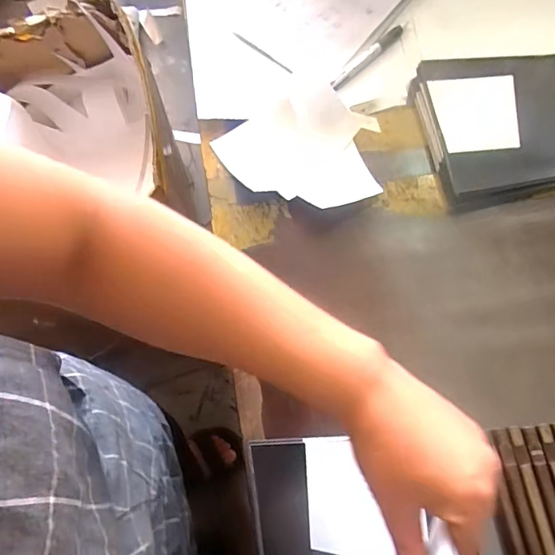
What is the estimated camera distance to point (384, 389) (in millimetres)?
273

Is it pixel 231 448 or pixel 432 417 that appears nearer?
pixel 432 417

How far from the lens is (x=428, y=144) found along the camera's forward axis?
524mm

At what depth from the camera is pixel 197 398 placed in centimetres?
129.2

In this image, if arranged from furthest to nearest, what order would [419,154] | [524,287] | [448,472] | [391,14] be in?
[391,14] → [419,154] → [524,287] → [448,472]

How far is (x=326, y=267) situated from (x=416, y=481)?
250mm

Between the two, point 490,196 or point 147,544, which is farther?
point 490,196

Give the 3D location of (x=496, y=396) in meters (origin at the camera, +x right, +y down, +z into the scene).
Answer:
(0.200, 0.109, 0.434)

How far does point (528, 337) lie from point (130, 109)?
41.30 inches

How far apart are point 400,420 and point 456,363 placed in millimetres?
208

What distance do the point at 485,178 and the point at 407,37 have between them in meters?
0.218

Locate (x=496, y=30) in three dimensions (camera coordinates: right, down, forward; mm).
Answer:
(275, -311, 596)

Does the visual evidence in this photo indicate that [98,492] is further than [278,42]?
No

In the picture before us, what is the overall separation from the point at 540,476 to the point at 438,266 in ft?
0.672

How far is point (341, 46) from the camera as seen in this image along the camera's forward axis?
57.3 centimetres

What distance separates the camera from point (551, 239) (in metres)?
0.484

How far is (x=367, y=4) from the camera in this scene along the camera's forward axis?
575mm

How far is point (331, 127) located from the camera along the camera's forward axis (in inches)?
20.35

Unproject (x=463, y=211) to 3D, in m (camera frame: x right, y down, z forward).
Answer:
(0.193, -0.068, 0.492)

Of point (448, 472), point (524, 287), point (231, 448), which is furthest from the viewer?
point (231, 448)

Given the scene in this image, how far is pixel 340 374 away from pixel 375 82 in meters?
0.410

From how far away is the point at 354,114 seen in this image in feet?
1.782

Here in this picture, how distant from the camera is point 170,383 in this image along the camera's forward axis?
131.0cm
